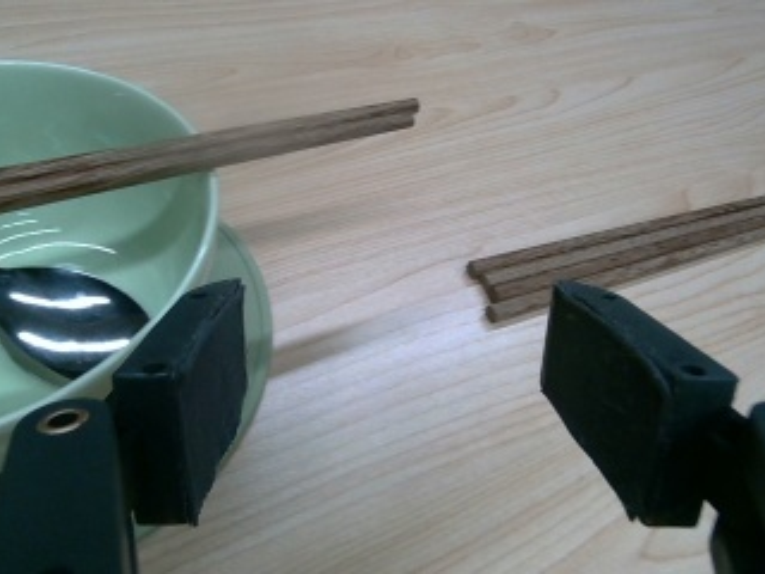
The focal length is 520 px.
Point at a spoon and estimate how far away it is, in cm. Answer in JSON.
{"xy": [63, 319], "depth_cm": 15.2}
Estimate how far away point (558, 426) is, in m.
0.188
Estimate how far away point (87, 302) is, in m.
0.157
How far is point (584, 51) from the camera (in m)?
0.353
